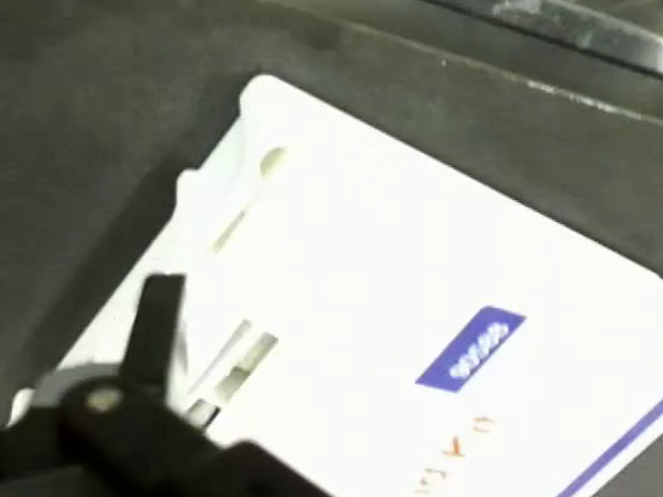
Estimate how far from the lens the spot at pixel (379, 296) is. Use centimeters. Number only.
26.4

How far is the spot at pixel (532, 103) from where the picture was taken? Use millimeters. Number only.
299

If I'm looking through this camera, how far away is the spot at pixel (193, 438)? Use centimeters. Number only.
10.3

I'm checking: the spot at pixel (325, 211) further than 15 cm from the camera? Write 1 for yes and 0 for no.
1

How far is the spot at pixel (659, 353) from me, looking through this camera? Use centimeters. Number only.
31.0

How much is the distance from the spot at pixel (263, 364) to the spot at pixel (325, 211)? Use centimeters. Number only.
7.0

